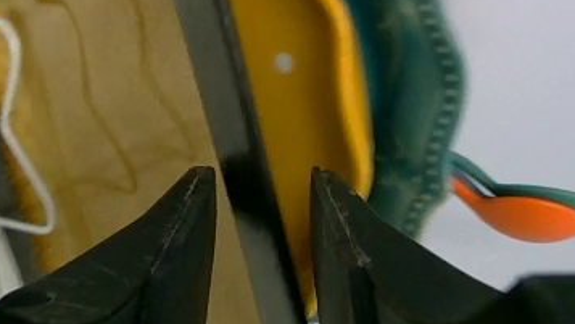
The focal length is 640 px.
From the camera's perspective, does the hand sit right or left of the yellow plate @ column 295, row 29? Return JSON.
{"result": "left"}
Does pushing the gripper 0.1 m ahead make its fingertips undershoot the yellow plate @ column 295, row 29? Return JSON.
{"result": false}
